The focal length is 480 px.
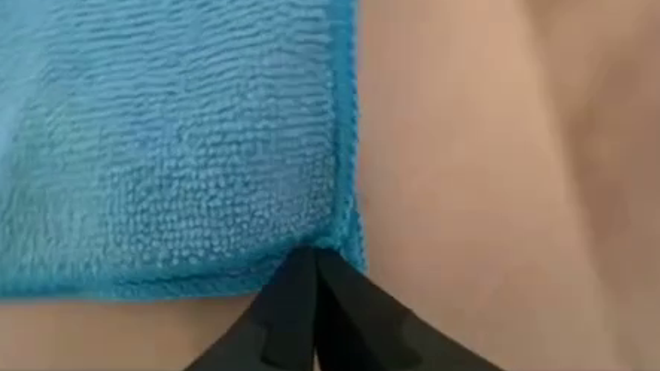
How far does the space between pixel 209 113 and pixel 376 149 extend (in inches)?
1.46

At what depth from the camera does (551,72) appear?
0.106 m

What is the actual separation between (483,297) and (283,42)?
0.224 ft

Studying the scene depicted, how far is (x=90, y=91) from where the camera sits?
0.352 ft

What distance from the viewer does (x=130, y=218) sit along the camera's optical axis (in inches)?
4.15

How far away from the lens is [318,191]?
0.104 m

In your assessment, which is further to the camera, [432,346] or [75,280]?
[75,280]

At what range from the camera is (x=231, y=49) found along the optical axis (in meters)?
0.107

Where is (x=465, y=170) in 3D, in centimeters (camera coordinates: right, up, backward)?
(2.7, 0.3, -10.4)

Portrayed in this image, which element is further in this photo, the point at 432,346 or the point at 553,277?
the point at 553,277

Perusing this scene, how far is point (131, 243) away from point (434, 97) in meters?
0.073

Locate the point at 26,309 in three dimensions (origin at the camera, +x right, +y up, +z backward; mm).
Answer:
(-74, -30, -109)

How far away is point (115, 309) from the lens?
109 millimetres

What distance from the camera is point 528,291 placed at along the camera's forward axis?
0.105 m

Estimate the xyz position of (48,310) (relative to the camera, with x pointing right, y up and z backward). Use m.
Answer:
(-0.068, -0.030, -0.109)

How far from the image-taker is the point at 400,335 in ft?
0.224

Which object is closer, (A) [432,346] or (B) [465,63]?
(A) [432,346]

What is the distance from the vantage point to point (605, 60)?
10.7 cm

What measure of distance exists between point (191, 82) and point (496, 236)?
0.073 metres

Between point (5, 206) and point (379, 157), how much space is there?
0.088 m

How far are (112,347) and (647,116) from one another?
12.7 cm
